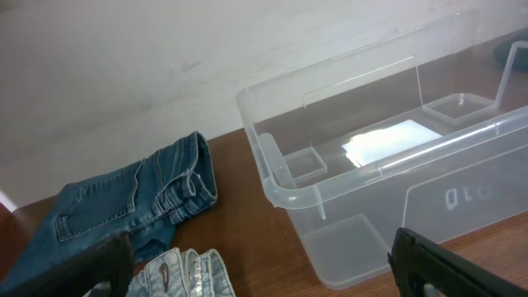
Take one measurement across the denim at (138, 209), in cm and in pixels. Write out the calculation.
Real span ≈ 30.7 cm
Edge pixels: (18, 259), (214, 178)
Apparent span = √((214 − 18)² + (259 − 178)²) = 212 px
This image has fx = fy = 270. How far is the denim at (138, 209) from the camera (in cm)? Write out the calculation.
Distance = focal length × real span / apparent span = 270 × 30.7 / 212 = 39.1 cm
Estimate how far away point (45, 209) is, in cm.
59.1
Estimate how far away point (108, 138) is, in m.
0.61
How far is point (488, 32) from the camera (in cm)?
39.6
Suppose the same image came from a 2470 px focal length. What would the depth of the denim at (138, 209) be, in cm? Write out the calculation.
Distance = focal length × real span / apparent span = 2470 × 30.7 / 212 = 357.7 cm
